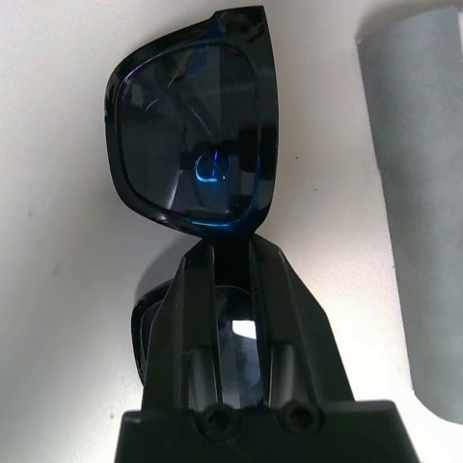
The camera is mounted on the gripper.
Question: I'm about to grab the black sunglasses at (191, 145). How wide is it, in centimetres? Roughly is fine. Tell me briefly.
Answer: The true width of the black sunglasses at (191, 145) is 5 cm.

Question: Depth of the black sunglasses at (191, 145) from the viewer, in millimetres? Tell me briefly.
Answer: In this image, the depth of the black sunglasses at (191, 145) is roughly 115 mm.

